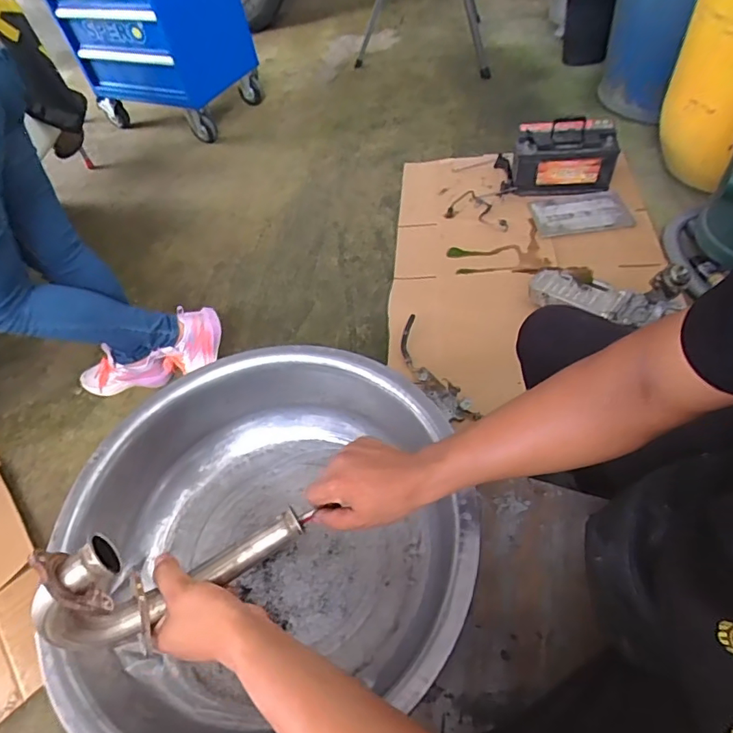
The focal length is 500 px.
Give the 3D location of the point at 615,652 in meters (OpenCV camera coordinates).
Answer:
(0.245, 0.282, 0.494)

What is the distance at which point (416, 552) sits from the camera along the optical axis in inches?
26.54

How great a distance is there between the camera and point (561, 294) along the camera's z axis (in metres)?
1.290

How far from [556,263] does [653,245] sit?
0.913 feet

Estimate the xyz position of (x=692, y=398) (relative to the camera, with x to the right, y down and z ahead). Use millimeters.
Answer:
(261, 26, 401)

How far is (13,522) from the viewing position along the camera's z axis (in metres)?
1.183

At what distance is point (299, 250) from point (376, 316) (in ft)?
1.382

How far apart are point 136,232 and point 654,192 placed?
1896 mm

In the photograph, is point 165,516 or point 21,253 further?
point 21,253

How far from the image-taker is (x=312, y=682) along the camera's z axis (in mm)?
399

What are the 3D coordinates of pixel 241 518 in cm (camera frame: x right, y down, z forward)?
(-18.7, 22.8, 74.8)

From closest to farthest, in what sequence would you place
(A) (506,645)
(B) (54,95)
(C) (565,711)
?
(C) (565,711) → (A) (506,645) → (B) (54,95)

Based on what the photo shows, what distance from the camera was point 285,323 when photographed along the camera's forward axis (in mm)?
1498

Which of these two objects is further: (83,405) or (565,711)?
(83,405)

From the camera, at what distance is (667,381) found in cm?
40.8

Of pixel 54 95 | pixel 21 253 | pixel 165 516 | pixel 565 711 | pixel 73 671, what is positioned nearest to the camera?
pixel 565 711

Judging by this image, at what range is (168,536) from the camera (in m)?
0.731

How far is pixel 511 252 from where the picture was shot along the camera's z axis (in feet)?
4.990

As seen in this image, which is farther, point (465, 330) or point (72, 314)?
point (465, 330)

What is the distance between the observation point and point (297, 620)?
25.51 inches

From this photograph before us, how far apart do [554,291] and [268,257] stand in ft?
3.074

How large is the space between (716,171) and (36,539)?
2135 millimetres

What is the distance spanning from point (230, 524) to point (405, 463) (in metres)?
0.368
